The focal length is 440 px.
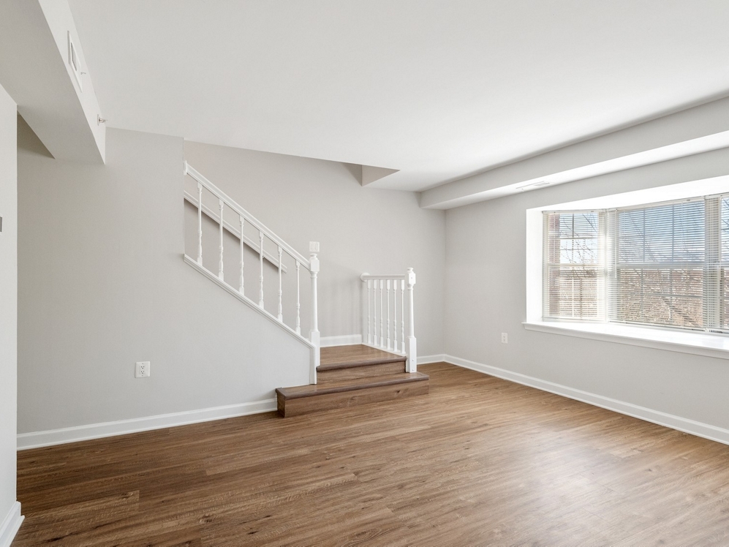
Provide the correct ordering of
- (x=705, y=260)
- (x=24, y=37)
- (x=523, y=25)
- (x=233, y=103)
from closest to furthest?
(x=24, y=37) → (x=523, y=25) → (x=233, y=103) → (x=705, y=260)

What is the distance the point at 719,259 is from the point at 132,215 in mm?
4883

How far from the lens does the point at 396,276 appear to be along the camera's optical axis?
4908 millimetres

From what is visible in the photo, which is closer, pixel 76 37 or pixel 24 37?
pixel 24 37

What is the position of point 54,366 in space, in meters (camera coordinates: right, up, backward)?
(-2.24, -0.68, -3.36)

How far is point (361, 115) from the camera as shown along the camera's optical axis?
3.16 meters

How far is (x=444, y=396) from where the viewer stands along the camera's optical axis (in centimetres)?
434

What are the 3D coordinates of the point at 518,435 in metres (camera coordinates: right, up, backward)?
(1.17, -1.23, -3.25)

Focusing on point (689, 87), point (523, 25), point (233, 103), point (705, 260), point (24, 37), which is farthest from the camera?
point (705, 260)

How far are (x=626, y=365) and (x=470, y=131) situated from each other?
2444mm

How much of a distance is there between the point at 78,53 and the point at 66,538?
2.27m

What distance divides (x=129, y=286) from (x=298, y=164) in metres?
2.42

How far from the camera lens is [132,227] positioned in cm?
357

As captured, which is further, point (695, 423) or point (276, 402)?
point (276, 402)

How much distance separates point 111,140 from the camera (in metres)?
3.50

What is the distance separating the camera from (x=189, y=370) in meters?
3.74

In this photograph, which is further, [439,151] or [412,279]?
[412,279]

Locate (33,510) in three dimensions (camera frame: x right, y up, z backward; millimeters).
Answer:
(-1697, -1222, -2392)

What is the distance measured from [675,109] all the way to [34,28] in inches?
135

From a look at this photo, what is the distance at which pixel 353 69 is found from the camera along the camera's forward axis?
8.11 ft

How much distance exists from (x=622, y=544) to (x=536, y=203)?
3427 millimetres

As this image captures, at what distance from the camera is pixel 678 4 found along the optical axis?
1.74 metres

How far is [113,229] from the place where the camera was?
138 inches
